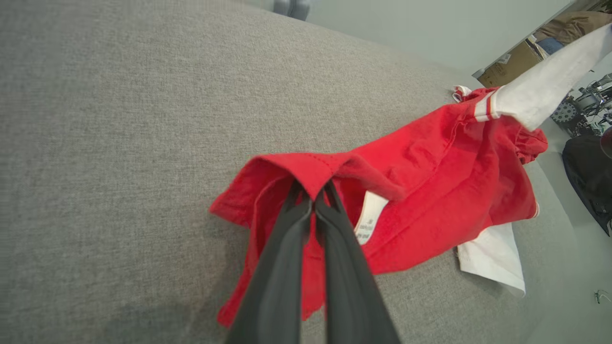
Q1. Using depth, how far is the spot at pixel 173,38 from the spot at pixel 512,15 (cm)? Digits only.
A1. 102.3

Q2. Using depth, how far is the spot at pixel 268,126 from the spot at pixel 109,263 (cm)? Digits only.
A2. 13.1

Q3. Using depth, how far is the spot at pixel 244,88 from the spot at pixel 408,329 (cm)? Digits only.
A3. 22.9

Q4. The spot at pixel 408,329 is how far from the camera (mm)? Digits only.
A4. 168

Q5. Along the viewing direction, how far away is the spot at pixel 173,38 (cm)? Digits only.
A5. 18.7

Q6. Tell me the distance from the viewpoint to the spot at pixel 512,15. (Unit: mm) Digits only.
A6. 714

